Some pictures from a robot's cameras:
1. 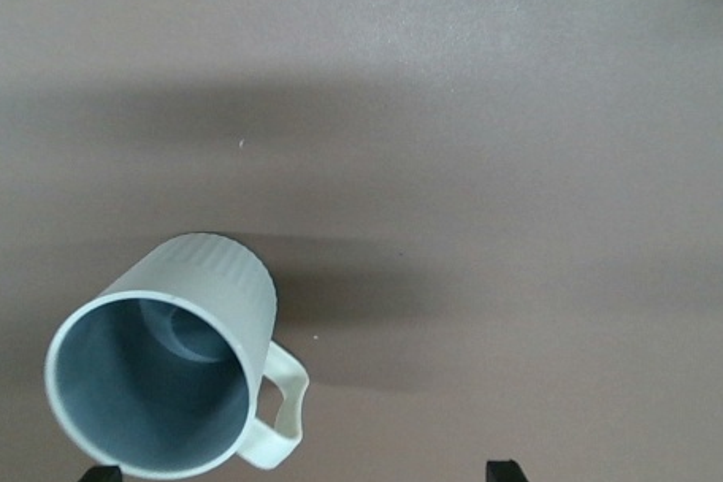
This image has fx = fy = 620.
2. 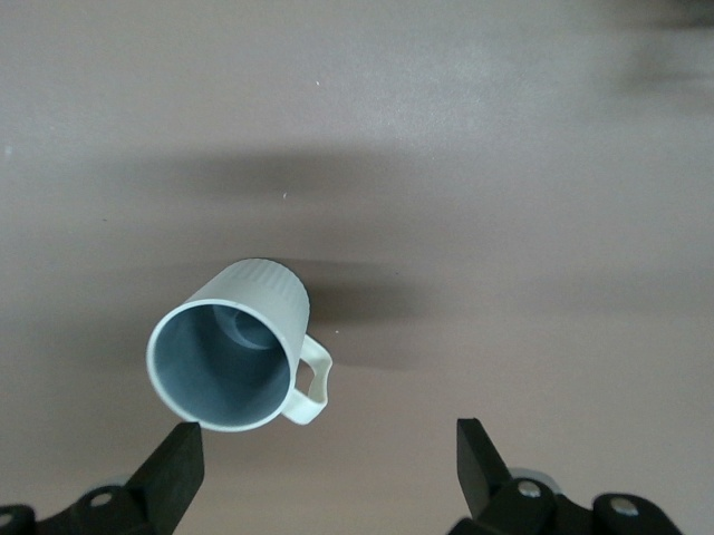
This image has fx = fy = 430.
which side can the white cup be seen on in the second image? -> Left
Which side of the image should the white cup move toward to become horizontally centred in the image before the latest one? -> Right
